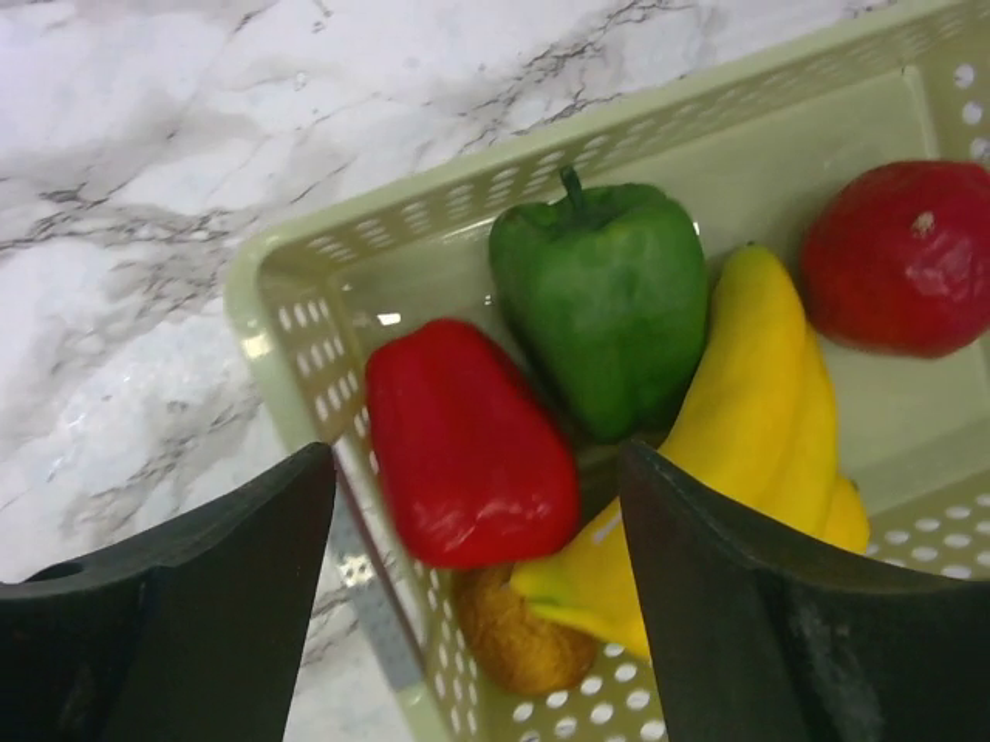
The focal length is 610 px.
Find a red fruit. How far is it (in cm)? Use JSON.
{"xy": [894, 258], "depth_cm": 20.6}
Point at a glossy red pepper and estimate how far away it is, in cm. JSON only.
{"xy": [480, 472], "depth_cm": 19.9}
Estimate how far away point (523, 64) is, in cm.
24.5
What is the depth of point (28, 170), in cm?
23.4
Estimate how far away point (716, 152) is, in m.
0.25
